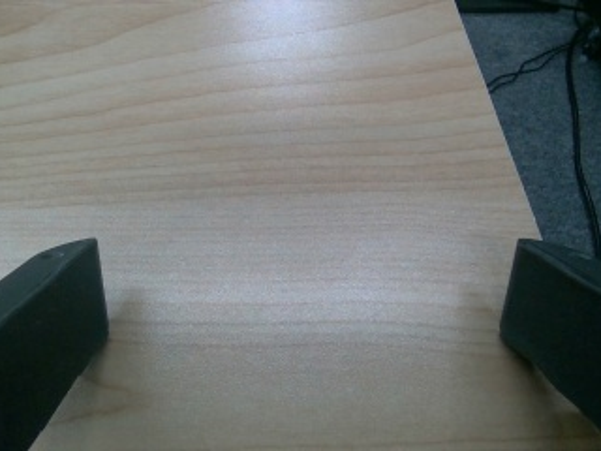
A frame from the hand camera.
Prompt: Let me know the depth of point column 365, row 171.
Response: Point column 365, row 171 sits 11.8 cm from the camera.

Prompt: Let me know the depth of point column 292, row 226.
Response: Point column 292, row 226 sits 10.8 cm from the camera.

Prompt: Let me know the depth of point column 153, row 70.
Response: Point column 153, row 70 sits 13.1 cm from the camera.

